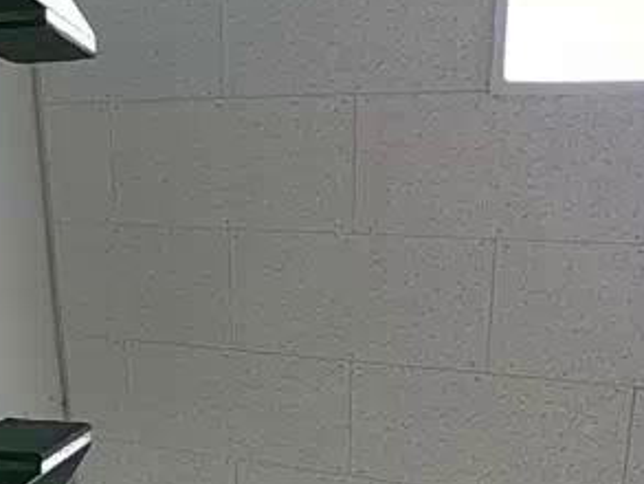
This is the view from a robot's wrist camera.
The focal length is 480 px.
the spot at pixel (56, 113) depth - 1.15m
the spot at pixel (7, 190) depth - 1.08m
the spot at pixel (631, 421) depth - 0.98m
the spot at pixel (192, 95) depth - 1.07m
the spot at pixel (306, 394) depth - 1.13m
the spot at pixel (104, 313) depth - 1.22m
